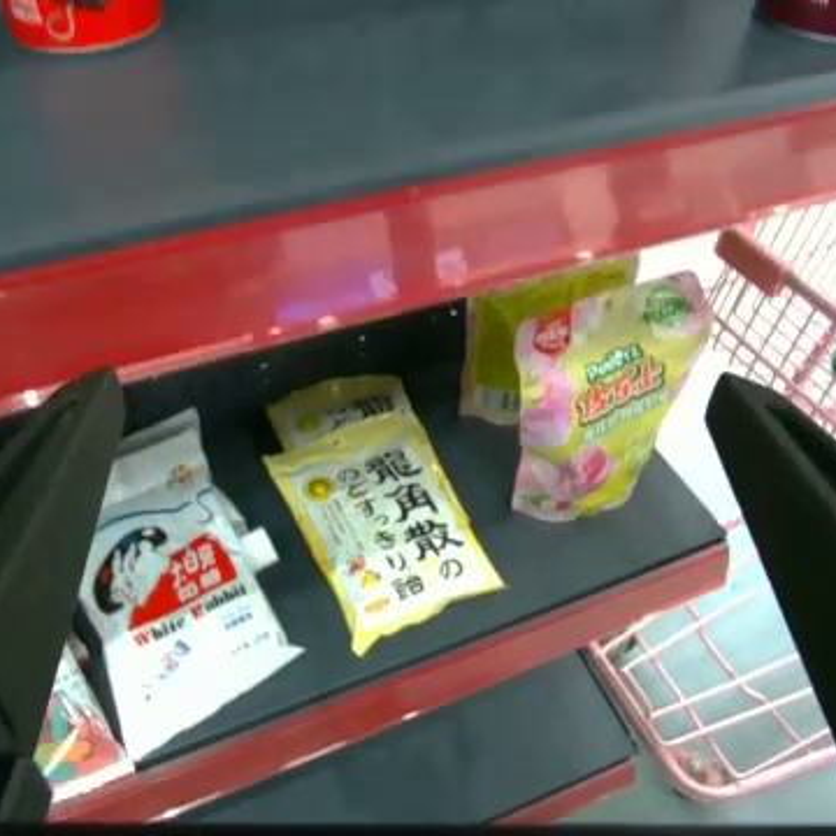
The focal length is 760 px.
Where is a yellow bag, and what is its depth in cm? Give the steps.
Pixel: (361, 484)
Edges: (313, 556), (451, 490)
Apparent size = sqrt((451 - 313)^2 + (556 - 490)^2) = 153 px
Real size: about 13.0 cm
Distance from the camera = focal length * real size / apparent size = 760 * 13.0 / 153 = 64.6 cm
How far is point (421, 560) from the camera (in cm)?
60.4
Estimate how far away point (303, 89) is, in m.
0.287
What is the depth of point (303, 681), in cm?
55.9
